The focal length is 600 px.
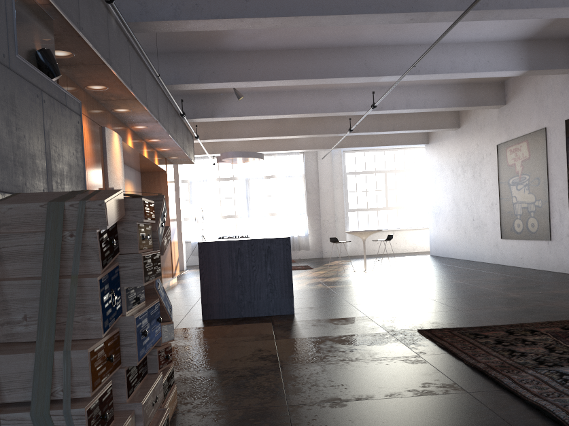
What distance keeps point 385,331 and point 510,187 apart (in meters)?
8.20

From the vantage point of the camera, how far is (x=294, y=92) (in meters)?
12.8

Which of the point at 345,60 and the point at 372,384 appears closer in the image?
the point at 372,384

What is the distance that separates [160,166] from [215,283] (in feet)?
17.4

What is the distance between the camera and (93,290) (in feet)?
7.76

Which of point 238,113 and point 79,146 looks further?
point 238,113

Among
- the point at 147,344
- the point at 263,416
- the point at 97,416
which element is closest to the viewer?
the point at 97,416

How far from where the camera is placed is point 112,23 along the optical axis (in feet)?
20.2

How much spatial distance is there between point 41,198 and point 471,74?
8908 mm

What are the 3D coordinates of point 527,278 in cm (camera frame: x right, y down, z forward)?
(411, 111, 1008)

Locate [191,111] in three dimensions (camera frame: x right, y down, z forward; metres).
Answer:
(-1.94, -2.11, 12.67)

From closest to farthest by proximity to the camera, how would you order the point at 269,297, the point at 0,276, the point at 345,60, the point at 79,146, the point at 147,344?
the point at 0,276 < the point at 147,344 < the point at 79,146 < the point at 269,297 < the point at 345,60

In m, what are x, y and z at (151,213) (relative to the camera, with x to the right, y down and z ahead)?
(-0.68, 0.00, 3.09)

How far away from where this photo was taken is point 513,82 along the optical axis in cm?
1258

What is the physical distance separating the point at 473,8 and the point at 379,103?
5.80 metres

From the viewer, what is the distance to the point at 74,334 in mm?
2378

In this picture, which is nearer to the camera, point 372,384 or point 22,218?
point 22,218

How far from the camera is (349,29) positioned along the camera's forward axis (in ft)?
29.8

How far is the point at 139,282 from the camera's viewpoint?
2759 mm

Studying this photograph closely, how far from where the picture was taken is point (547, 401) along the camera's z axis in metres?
3.22

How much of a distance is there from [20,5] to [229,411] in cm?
287

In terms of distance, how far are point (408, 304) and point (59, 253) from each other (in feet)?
19.9

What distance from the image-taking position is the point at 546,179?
11304 mm
